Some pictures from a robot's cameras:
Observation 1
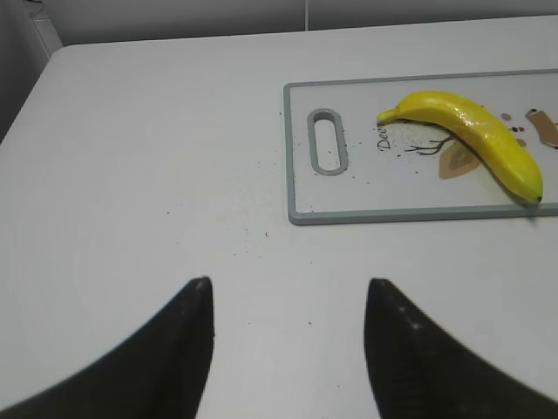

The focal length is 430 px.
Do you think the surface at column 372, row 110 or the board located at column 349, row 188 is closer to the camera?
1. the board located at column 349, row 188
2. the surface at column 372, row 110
1.
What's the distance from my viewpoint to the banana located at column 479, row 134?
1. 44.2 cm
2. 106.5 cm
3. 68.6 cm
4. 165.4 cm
1.
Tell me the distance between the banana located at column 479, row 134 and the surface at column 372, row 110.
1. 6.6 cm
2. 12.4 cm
2.
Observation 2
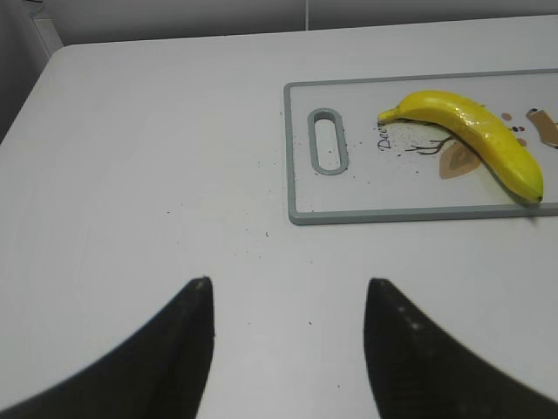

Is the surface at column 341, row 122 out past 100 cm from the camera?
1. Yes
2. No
2.
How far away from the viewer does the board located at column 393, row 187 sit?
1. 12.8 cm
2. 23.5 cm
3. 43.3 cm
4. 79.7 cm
3.
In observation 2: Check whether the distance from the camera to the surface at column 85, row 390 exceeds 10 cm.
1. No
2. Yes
1.
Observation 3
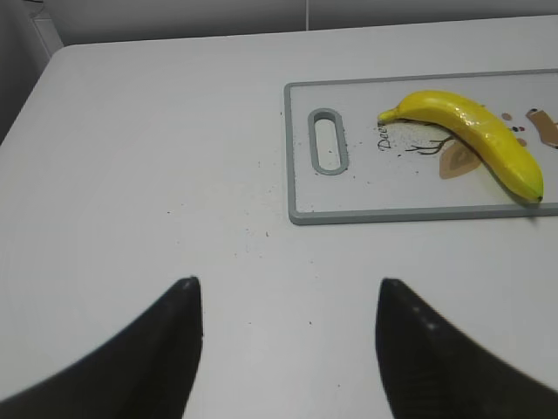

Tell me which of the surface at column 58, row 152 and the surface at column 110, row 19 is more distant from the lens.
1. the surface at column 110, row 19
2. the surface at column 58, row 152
1.
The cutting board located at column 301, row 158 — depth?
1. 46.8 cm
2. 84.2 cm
1.
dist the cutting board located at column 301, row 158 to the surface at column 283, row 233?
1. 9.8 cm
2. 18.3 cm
1.
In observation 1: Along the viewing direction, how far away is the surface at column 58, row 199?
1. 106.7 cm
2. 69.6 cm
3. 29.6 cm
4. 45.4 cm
4.
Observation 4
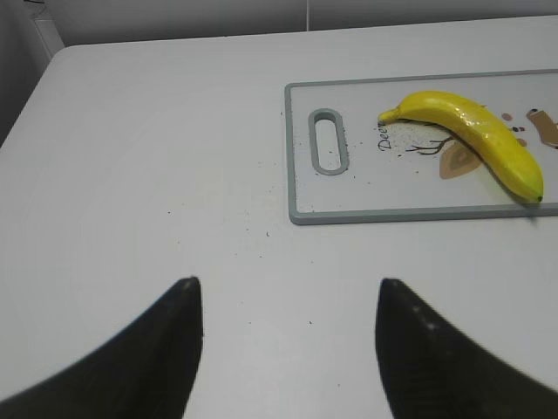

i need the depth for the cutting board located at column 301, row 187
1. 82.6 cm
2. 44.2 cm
2.
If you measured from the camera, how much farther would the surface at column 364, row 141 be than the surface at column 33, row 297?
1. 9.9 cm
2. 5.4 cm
1.
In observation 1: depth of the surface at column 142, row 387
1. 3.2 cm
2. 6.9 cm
2.
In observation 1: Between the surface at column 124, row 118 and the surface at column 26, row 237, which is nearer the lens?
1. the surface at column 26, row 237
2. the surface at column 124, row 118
1.
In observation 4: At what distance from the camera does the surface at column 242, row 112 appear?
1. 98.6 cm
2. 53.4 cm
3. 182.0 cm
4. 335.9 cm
2.
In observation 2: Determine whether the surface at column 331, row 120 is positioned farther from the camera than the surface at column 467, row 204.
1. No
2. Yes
2.
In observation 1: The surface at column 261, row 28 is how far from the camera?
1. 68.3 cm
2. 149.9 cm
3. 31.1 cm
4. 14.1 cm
1.
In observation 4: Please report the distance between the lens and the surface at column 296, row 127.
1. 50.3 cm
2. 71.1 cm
1.
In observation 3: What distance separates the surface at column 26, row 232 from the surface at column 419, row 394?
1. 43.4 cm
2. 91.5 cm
1.
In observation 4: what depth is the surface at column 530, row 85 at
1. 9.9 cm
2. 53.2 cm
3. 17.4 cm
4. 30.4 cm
2.
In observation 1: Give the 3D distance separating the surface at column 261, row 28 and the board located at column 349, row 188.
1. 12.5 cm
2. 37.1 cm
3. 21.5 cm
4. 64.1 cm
2.
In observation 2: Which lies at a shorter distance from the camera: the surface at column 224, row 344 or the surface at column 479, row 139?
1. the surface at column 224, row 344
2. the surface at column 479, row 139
1.
